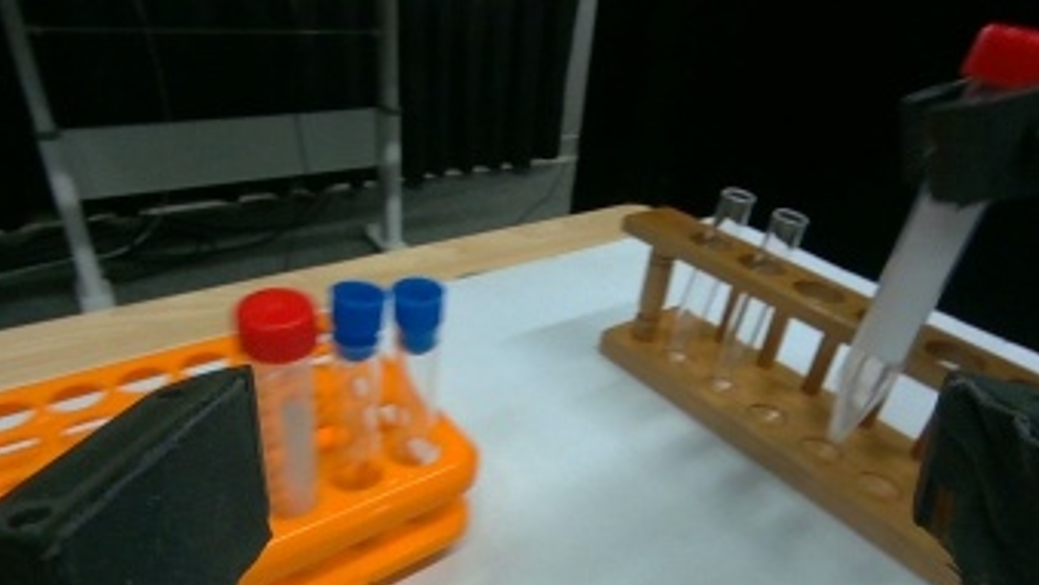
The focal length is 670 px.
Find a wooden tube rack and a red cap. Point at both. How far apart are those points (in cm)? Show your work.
Wooden tube rack: at (767, 415), depth: about 33.3 cm
Red cap: at (277, 310), depth: about 16.8 cm
Gap in the image plane: about 18.8 cm
Depth gap = 33.3 - 16.8 = 16.5 cm
Total distance = sqrt(gap in the image plane^2 + depth gap^2) = sqrt(18.8^2 + 16.5^2) = 25.0 cm
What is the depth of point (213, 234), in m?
1.864
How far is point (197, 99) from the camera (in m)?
1.752
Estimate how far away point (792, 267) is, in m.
0.307
